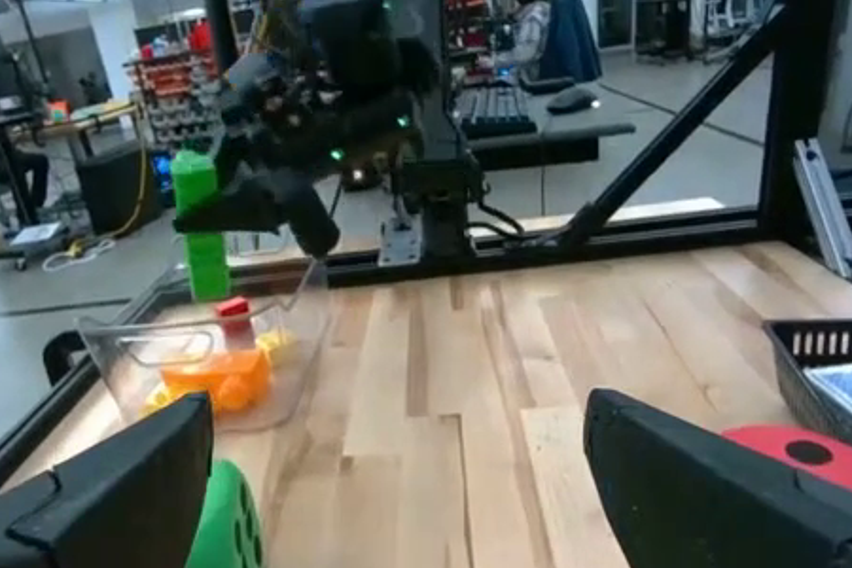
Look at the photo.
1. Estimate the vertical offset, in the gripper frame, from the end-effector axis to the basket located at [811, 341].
Down 10.6 cm
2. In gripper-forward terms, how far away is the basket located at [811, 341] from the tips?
Around 28.3 cm
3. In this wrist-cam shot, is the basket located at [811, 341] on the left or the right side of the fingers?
Right
